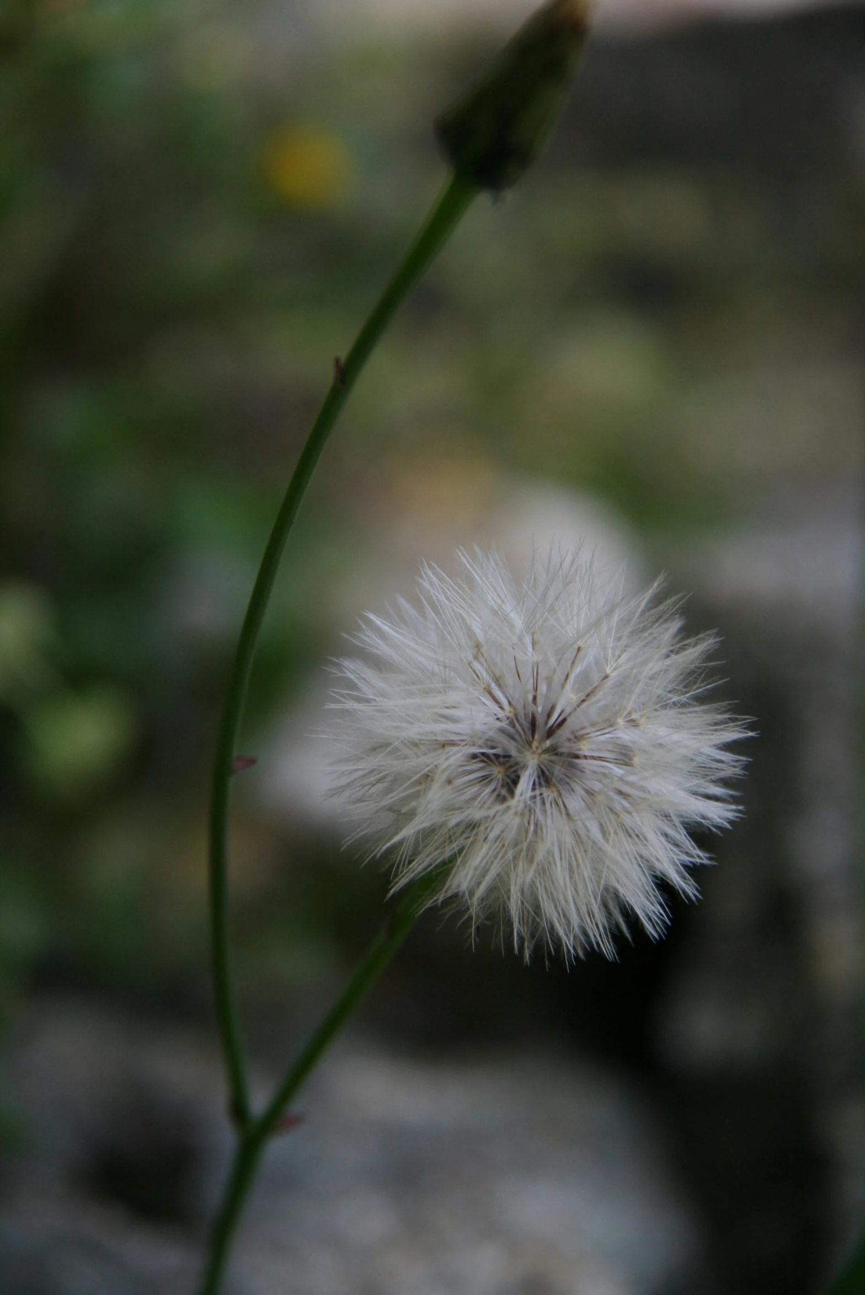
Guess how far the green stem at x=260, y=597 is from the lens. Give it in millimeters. 138 mm
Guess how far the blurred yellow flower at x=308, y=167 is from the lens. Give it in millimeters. 407 mm
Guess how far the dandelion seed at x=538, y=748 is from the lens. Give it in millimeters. 161 mm
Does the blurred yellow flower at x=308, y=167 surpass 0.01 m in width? Yes
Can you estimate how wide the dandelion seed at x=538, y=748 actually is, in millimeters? 37 mm
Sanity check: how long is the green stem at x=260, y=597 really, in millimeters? 82 mm
